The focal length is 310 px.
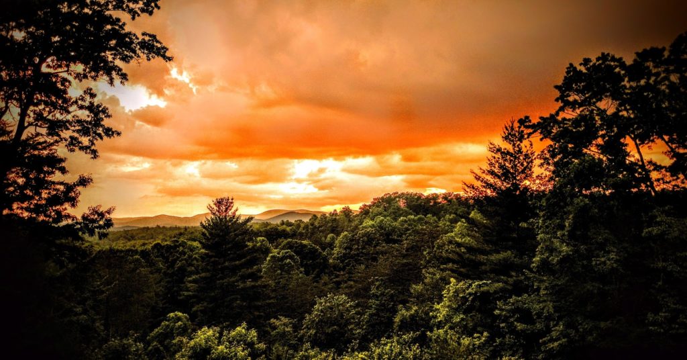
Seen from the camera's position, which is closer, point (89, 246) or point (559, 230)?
point (559, 230)

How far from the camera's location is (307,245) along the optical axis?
2324 inches

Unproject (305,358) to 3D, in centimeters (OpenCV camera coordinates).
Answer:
(-188, 886, 1560)

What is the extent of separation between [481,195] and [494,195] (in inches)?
33.9

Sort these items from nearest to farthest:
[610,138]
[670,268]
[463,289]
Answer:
[670,268] < [610,138] < [463,289]

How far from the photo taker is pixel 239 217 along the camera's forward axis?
33.8 meters

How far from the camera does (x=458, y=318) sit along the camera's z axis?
60.1 ft

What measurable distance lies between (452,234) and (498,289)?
57.0ft

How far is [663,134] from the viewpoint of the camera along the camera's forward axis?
44.8 feet

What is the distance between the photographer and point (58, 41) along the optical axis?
10578mm

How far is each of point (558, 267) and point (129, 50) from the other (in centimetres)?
2055

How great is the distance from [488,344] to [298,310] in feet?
71.8

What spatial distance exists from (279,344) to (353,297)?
1372cm

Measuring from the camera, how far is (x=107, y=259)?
37406 mm

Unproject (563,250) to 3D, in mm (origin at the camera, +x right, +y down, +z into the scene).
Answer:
(9861, 3137, 14039)

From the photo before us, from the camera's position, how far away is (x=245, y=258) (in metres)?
32.5

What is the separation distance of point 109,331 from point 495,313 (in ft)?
124

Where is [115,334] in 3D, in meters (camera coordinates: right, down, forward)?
(-23.73, 16.06, 32.59)

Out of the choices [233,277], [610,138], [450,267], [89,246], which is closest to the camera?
[610,138]

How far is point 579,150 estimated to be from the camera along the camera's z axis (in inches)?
598

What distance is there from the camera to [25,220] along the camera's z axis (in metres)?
10.5

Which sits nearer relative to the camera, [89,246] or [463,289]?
[463,289]

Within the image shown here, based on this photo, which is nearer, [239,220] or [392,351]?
[392,351]
